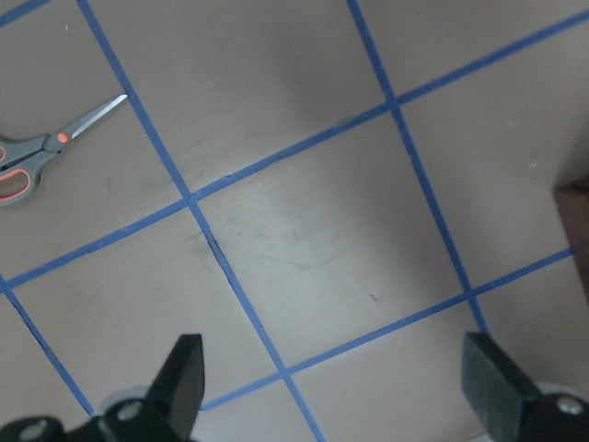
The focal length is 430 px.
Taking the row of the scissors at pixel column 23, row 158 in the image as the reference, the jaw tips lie below it.
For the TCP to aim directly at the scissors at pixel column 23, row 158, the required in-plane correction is 29.4 cm to the left and 9.3 cm up.
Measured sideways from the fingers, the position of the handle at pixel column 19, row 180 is 29.9 cm to the left.
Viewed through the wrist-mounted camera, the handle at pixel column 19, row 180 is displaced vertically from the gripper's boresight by 7.1 cm up.
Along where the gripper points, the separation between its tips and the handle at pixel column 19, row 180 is 28.7 cm.
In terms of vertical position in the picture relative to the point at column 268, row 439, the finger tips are further up.
